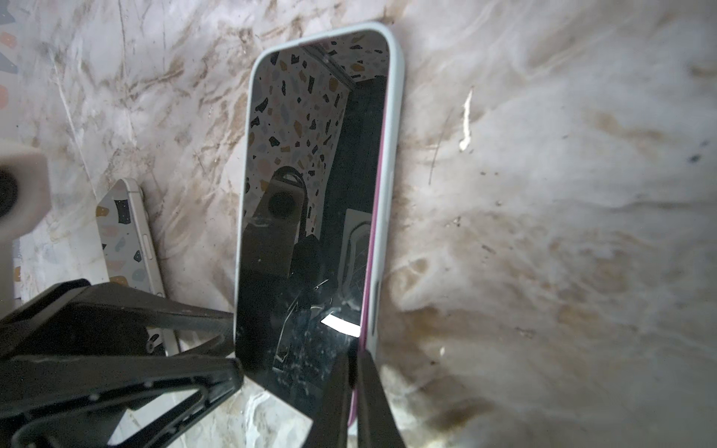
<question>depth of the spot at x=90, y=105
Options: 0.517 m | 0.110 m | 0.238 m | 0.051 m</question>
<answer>0.238 m</answer>
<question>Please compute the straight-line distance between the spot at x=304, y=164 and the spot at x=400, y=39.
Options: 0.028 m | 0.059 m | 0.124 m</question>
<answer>0.059 m</answer>
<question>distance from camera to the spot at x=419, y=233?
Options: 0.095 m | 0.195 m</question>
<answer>0.095 m</answer>
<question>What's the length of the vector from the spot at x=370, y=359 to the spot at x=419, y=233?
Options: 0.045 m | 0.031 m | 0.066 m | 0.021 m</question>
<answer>0.045 m</answer>
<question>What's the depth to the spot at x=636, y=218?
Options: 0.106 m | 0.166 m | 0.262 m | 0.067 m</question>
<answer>0.067 m</answer>
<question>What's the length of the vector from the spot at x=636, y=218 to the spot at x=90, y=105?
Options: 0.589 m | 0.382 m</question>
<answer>0.382 m</answer>
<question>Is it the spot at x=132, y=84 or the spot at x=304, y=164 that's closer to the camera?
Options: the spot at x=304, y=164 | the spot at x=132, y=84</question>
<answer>the spot at x=304, y=164</answer>
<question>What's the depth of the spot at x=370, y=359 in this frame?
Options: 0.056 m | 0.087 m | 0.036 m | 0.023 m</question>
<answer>0.087 m</answer>
